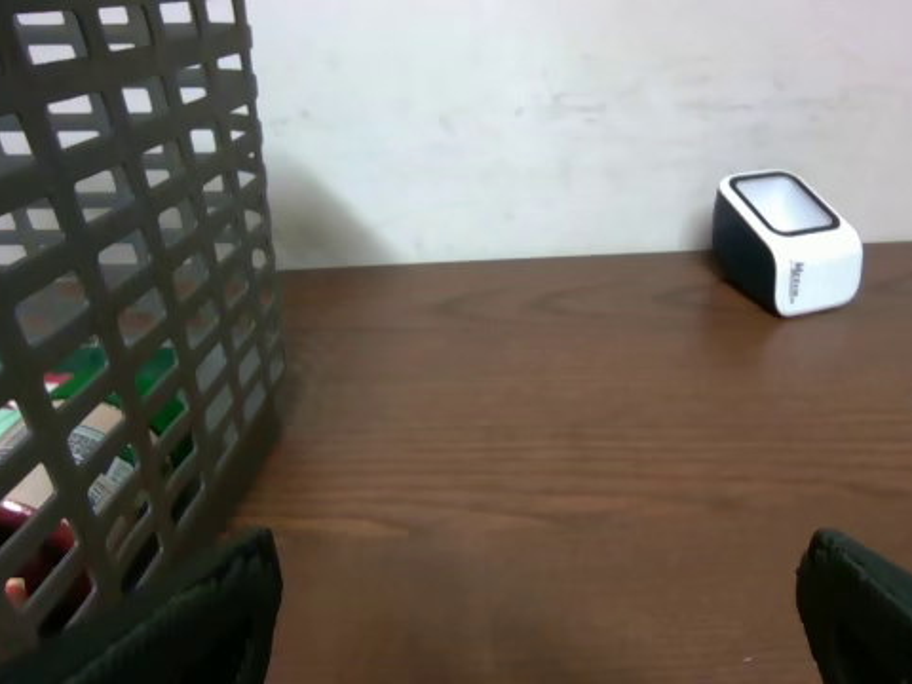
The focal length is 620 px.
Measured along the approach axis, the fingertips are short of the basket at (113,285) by 14 centimeters.
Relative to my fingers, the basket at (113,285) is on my left.
